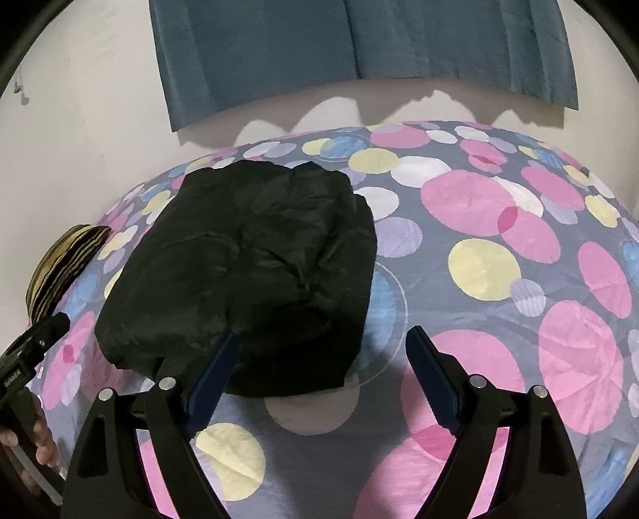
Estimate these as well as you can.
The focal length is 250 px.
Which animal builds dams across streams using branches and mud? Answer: The beaver
Distance of the black folded garment seen at (x=247, y=271) from the lens? Report lengths in mm. No need to be exact. Use a full sentence. Answer: The camera is separated from the black folded garment seen at (x=247, y=271) by 175 mm.
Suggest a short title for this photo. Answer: Black Cloth on a Dotted Bed
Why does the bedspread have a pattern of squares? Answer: It doesn't; the pattern on it is made of circles and ovals.
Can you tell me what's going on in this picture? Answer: A two-fingered gripper is held over a bed with a dotted cover, where a piece of black fabric lies folded below a window curtain.
